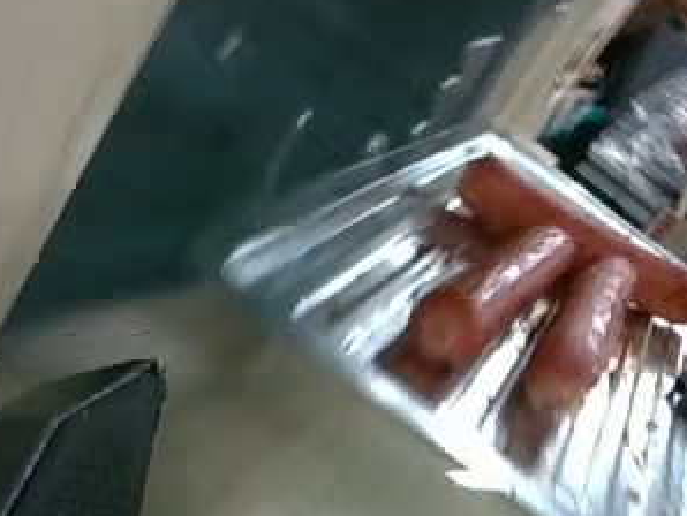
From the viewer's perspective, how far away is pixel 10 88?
15.7 cm

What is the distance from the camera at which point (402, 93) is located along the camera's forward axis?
0.41 meters

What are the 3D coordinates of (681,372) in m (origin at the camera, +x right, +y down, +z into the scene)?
(0.119, 0.040, 0.311)

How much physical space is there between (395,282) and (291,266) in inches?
1.35

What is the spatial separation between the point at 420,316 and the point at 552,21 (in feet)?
0.76

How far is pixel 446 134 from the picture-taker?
16.58 inches

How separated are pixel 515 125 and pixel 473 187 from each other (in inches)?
5.21

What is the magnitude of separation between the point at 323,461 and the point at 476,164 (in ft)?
0.40

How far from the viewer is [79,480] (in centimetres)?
7.8

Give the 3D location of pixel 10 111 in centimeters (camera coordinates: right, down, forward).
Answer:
(-5.5, -2.4, 15.8)

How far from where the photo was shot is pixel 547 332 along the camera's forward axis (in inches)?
10.40

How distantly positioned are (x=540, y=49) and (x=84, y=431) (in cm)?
38.3

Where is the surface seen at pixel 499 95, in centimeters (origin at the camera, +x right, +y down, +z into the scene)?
(7.4, -7.6, 43.3)

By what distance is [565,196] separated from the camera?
1.154 ft

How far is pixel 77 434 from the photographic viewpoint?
0.08 m

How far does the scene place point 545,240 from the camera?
1.017 feet

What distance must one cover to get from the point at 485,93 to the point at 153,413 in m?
0.35

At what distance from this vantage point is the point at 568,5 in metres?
0.42
